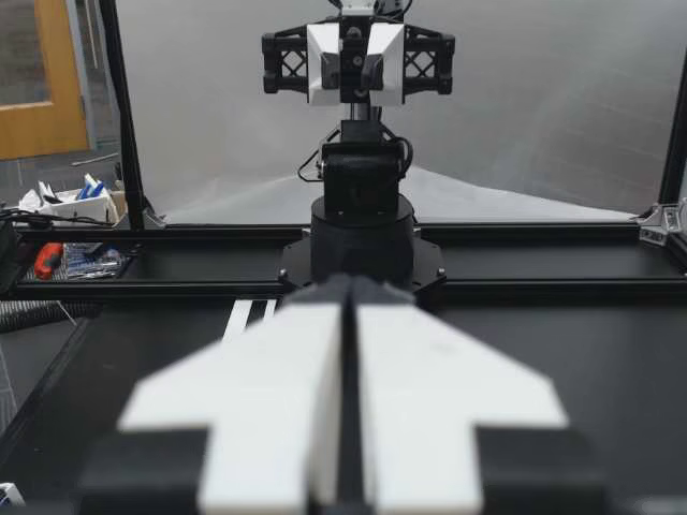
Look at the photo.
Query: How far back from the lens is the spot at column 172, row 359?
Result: It's about 26.0 inches away.
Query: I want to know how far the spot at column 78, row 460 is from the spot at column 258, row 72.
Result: About 23.7 inches, straight-line.
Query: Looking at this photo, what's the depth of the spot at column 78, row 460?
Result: The camera is 21.2 inches from the spot at column 78, row 460.
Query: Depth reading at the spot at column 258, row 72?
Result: Looks like 37.6 inches.
